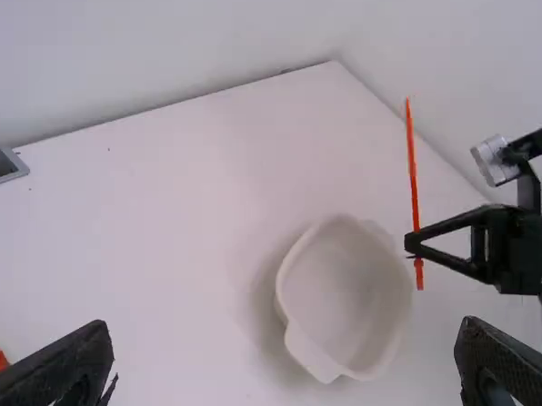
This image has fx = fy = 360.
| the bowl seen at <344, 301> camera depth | 41 cm |
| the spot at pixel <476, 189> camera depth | 84 cm |
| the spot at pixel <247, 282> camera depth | 37 cm |
